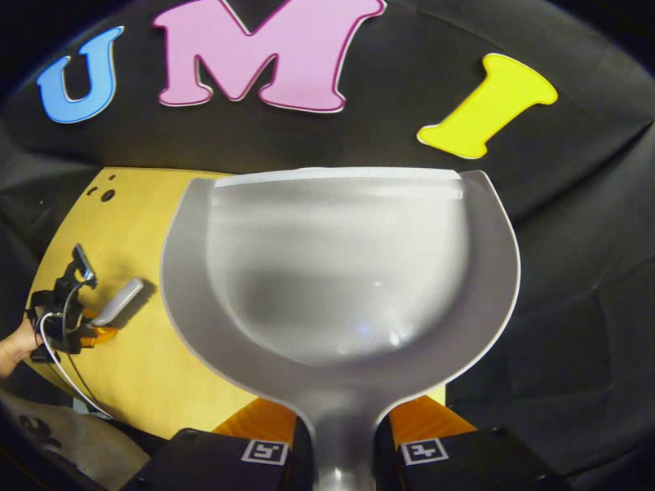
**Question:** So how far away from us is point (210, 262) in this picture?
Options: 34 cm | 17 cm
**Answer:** 17 cm

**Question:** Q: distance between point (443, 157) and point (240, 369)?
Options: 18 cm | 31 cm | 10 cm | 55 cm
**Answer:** 55 cm

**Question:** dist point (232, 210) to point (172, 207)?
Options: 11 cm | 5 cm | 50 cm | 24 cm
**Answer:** 50 cm

